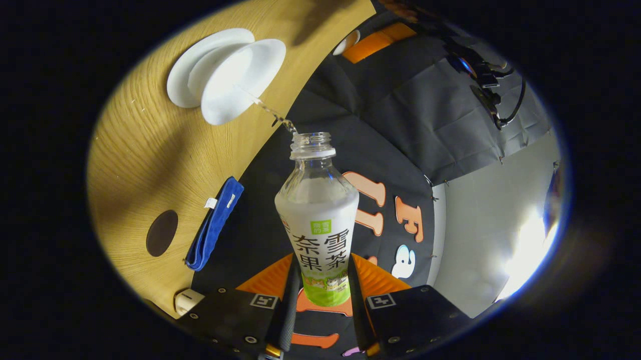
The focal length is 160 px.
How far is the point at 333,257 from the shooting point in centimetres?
10.0

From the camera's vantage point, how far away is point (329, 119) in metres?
0.697

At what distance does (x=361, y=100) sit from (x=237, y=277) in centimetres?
100.5

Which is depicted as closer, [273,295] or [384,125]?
[273,295]

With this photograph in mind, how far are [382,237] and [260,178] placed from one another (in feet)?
1.968

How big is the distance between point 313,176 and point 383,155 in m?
0.837

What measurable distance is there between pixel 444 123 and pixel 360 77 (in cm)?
66.7

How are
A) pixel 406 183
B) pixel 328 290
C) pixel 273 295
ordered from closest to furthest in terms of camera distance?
pixel 273 295, pixel 328 290, pixel 406 183

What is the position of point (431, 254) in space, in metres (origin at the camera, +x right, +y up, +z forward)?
(0.827, -0.601, 0.889)

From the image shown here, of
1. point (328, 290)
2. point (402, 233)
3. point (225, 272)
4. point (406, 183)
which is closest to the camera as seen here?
point (328, 290)

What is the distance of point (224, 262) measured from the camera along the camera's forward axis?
37.4 centimetres

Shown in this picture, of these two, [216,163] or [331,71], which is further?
[331,71]

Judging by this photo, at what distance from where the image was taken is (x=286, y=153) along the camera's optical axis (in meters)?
0.618

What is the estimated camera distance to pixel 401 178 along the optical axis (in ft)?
3.004

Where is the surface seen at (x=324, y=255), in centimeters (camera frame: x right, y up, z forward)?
(0.1, -5.4, 9.7)

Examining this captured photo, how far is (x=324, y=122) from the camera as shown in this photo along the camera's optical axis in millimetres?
695

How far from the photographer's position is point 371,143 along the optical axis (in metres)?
0.782

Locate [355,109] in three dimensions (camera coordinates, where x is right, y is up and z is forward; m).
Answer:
(0.167, 0.425, 0.712)

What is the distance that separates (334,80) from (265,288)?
91.6 cm

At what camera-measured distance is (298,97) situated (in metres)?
0.665

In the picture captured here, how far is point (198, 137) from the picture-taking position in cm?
14.9

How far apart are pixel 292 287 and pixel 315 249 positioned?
0.119ft

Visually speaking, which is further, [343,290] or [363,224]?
[363,224]
